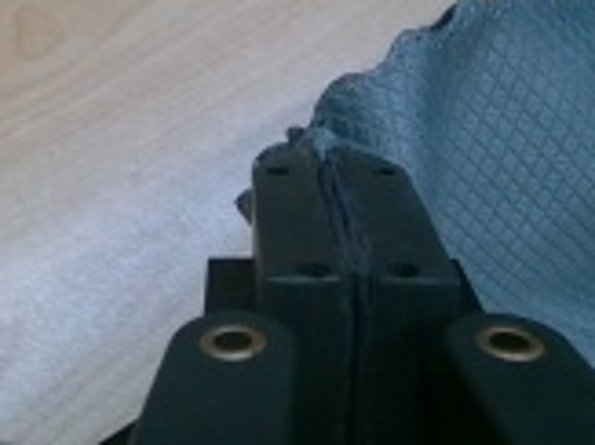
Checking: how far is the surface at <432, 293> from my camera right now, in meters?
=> 0.080 meters.
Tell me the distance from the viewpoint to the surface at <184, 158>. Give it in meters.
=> 0.166 meters.
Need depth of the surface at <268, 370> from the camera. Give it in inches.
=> 2.7 inches.
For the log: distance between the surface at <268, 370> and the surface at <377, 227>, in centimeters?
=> 2.6 centimeters.
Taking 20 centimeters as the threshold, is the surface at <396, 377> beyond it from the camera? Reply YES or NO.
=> NO.
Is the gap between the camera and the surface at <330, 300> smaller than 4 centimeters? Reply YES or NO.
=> NO.
